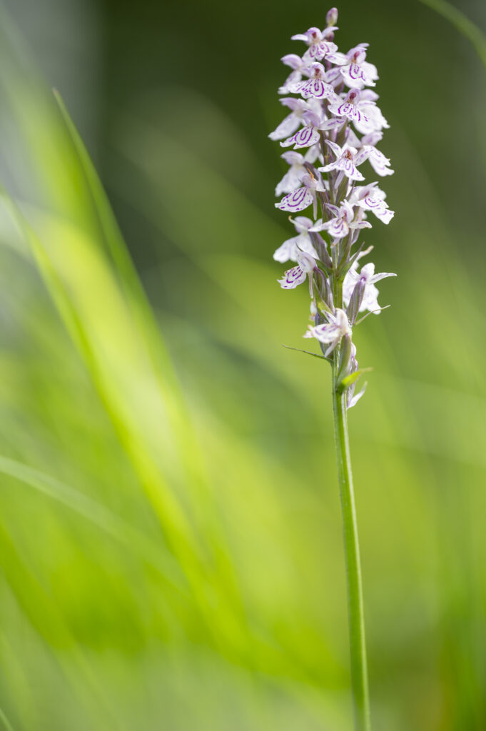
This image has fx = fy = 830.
The orchid flower spike at (x=330, y=183): how long?
[A] 0.057 meters [B] 0.081 meters
B
Tell me the width of the orchid flower spike at (x=330, y=183) in the real world. I need it in m.
0.024 meters.
